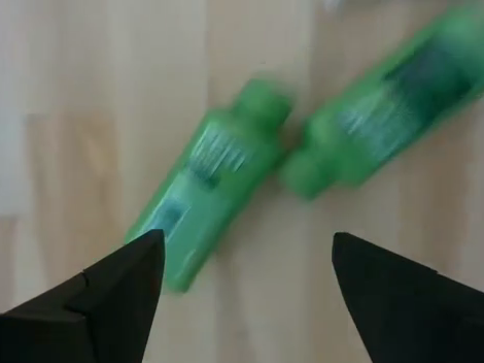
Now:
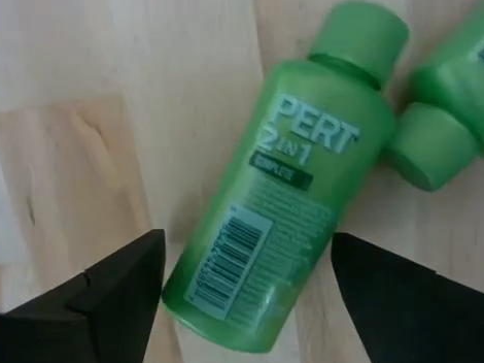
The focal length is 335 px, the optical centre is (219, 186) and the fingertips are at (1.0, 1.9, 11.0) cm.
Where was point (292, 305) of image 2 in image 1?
[204, 261]
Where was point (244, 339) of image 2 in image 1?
[171, 280]
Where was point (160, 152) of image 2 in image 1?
[133, 153]
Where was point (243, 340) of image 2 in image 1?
[170, 280]
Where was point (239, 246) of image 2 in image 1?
[169, 218]
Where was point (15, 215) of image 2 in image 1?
[31, 183]
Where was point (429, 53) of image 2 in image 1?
[317, 109]
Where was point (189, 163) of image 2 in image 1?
[151, 164]
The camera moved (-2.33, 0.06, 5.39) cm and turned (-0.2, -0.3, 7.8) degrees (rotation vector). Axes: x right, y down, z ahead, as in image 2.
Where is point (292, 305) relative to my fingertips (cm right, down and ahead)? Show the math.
In image 1: (204, 261)
Lens distortion: small
With the camera's turn undone = (204, 261) rotated by (0.2, 0.3, -7.8) degrees = (216, 261)
Shift in x = 216 − 292 = -76 px
Pixels from centre = 216 − 219 = -3 px
Depth = (focal length × move right − pixels from centre × move ahead) / shift = (335 × (-2.33) − (-3) × 5.39) / (-76) = (-780.55 − (-16.17)) / (-76) = -764.38 / (-76) = 10.1 cm
Right of the camera = (x − centre x) × depth / focal length = (292 − 219) × 10.1 / 335 = 2.2 cm
Down from the camera = (y − centre y) × depth / focal length = (305 − 186) × 10.1 / 335 = 3.6 cm
From the fingertips = (right, down, depth) − fingertips = (2.2, 3.6, 10.1) − (1.0, 1.9, 11.0) = (1.2, 1.7, -0.9) cm
Would closing now pinch that exact spot? maybe
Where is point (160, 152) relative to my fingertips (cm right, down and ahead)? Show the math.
In image 1: (133, 153)
Lens distortion: small
With the camera's turn undone = (133, 153) rotated by (0.2, 0.3, -7.8) degrees = (131, 164)
Shift in x = 131 − 160 = -29 px
Pixels from centre = 131 − 219 = -88 px
Depth = (focal length × move right − pixels from centre × move ahead) / shift = (335 × (-2.33) − (-88) × 5.39) / (-29) = (-780.55 − (-474.32)) / (-29) = -306.23 / (-29) = 10.6 cm
Right of the camera = (x − centre x) × depth / focal length = (160 − 219) × 10.6 / 335 = -1.9 cm
Down from the camera = (y − centre y) × depth / focal length = (152 − 186) × 10.6 / 335 = -1.1 cm
From the fingertips = (right, down, depth) − fingertips = (-1.9, -1.1, 10.6) − (1.0, 1.9, 11.0) = (-2.9, -3.0, -0.4) cm
Would closing now pinch that exact spot? no
